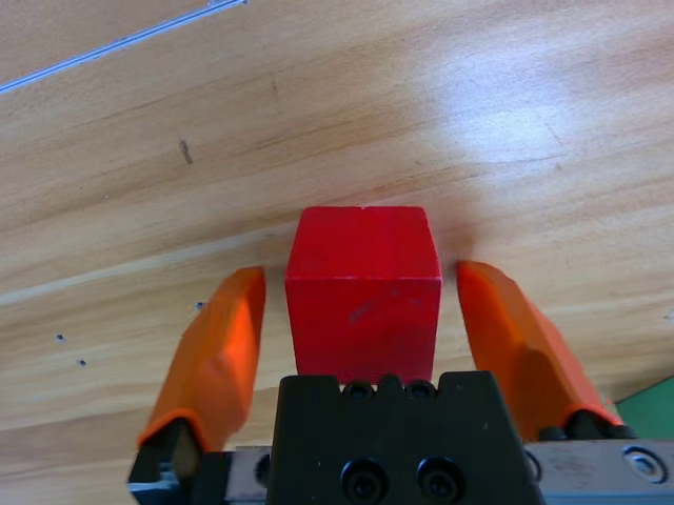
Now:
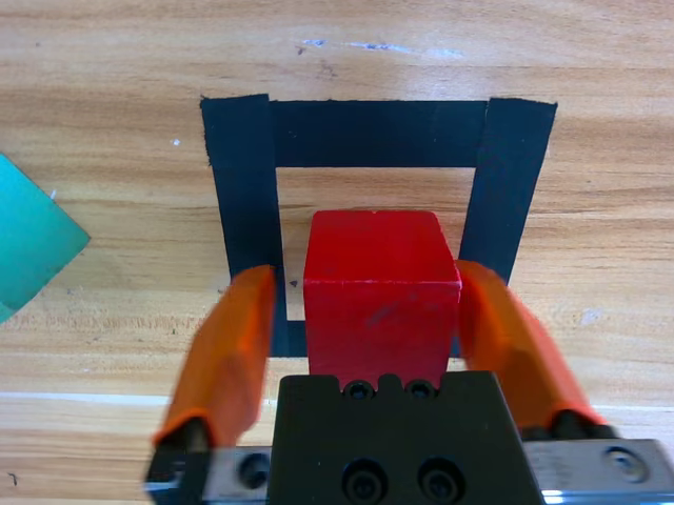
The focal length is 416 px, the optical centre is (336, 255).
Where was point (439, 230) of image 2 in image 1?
moved
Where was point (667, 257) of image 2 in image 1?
out of view
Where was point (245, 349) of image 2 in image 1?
on the gripper
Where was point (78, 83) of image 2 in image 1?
out of view
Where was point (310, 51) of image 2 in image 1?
out of view
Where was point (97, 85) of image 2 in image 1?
out of view
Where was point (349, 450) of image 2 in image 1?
on the gripper
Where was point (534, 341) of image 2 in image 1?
on the gripper
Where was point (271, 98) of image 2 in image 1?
out of view
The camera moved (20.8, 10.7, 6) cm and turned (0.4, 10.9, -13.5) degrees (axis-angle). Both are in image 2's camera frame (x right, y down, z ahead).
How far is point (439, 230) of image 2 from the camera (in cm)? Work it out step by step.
Same point in image 1: it moved, so can't triangulate
Depth ≈ 12.3 cm
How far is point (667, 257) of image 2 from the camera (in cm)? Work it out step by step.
Same point in image 1: out of view, so can't triangulate
Depth ≈ 14.4 cm
